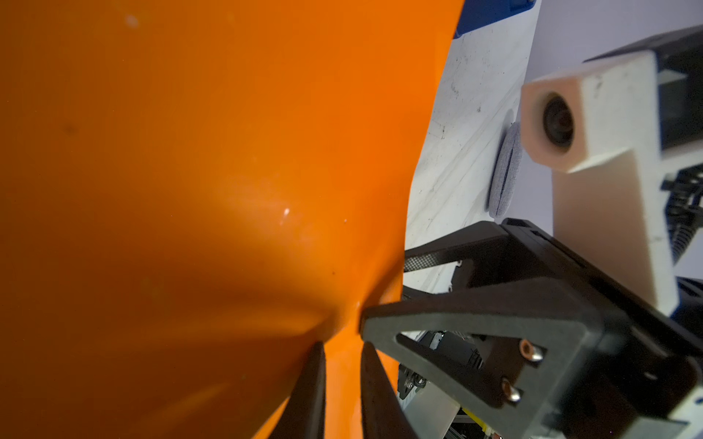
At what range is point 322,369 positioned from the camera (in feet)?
0.268

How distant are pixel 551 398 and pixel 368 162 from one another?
10.9cm

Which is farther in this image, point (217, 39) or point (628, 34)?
point (628, 34)

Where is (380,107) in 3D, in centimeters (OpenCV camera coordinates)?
(1.0, -2.9, 7.1)

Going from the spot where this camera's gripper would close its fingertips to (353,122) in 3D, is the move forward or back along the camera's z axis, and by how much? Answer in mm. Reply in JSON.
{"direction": "back", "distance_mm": 29}

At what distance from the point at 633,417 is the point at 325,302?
10.6cm

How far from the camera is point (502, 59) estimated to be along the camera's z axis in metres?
0.337

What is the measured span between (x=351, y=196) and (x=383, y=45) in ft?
0.126

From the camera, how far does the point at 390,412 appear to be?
63 mm

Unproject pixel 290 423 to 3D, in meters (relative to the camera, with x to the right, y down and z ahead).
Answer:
(-0.013, 0.048, 0.061)

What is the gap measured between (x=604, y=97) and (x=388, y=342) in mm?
108

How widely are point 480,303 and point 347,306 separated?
0.052m

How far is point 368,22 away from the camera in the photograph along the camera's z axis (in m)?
0.060

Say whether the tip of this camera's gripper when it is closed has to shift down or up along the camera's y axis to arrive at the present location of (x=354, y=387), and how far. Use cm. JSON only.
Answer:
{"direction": "down", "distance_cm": 2.4}

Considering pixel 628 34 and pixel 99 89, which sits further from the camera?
pixel 628 34

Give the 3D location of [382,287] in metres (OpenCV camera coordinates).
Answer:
(0.018, 0.031, 0.117)

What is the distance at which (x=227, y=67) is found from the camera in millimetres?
46

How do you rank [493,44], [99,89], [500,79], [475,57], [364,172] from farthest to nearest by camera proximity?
1. [500,79]
2. [493,44]
3. [475,57]
4. [364,172]
5. [99,89]

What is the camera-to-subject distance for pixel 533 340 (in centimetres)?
8.9

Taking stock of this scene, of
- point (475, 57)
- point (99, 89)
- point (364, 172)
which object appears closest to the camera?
point (99, 89)

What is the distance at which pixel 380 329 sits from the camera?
10.8cm

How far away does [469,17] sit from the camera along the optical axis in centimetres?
20.2

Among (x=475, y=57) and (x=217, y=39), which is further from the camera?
(x=475, y=57)

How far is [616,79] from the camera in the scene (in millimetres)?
68

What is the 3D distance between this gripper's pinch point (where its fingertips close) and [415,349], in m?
0.037

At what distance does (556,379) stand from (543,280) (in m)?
0.033

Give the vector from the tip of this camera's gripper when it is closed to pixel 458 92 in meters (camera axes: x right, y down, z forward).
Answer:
(0.126, -0.180, 0.181)
